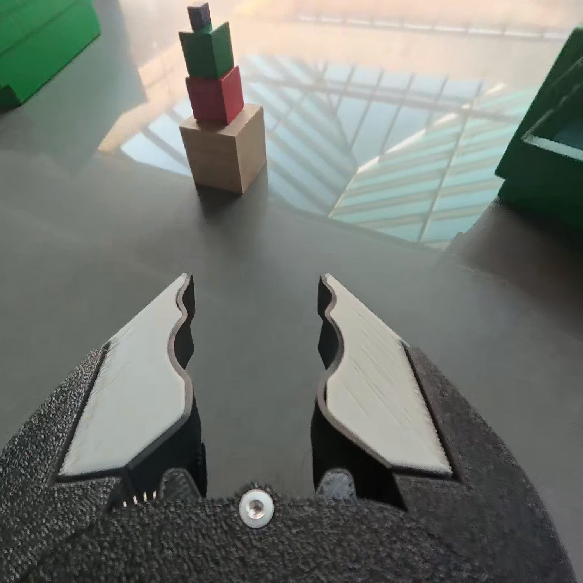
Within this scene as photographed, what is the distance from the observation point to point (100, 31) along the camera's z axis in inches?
20.84

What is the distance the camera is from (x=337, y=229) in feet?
0.81

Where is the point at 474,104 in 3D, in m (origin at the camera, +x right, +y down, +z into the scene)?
(0.185, -0.191, 0.356)

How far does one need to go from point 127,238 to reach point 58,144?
193 millimetres

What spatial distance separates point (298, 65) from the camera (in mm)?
428

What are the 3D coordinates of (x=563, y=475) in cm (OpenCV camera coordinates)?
(12.2, 8.5, 15.2)

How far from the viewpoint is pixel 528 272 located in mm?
224

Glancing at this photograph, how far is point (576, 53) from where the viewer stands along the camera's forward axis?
206 millimetres

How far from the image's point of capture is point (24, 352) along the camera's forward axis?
0.18 metres

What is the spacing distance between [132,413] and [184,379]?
1.4 cm

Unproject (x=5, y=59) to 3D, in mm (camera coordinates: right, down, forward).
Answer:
(-346, -278, 354)

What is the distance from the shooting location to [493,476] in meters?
0.06

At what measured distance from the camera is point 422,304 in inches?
8.16

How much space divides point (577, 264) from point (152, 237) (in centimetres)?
30.0

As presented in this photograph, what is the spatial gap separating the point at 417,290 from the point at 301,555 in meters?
0.19

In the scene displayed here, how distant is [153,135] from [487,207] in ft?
1.07

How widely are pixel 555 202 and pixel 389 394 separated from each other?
0.23m

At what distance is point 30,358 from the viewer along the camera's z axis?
178 mm
